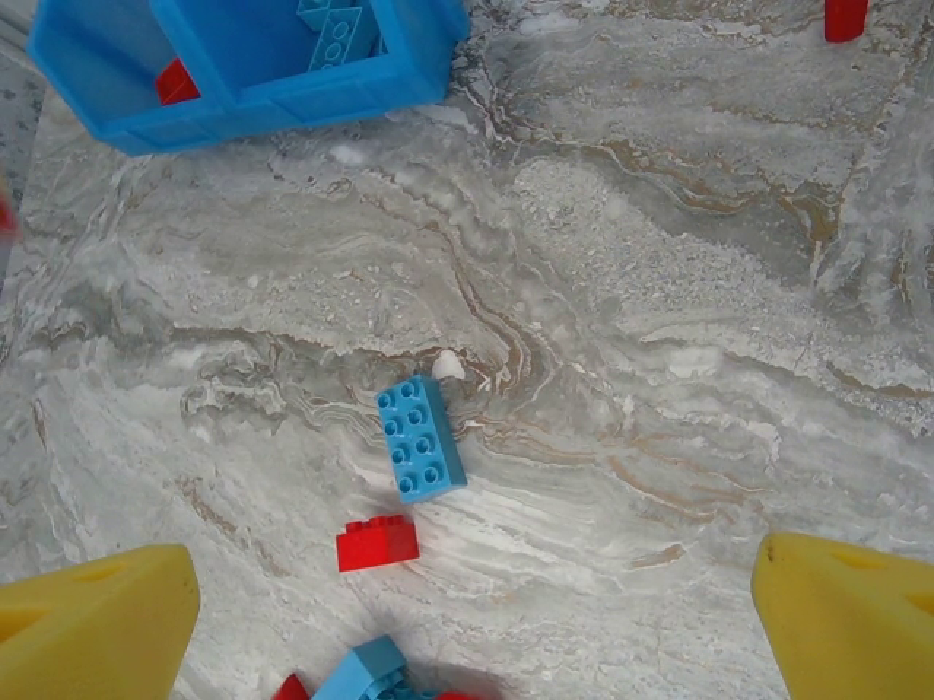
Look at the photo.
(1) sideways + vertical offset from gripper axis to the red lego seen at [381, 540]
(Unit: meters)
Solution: 0.045 m to the left and 0.141 m down
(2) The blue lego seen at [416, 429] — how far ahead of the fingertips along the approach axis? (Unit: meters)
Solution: 0.194 m
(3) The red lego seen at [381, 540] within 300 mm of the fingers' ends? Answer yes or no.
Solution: yes
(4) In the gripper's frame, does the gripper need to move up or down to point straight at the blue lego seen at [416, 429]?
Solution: down
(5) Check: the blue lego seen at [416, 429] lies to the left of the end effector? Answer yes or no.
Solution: yes
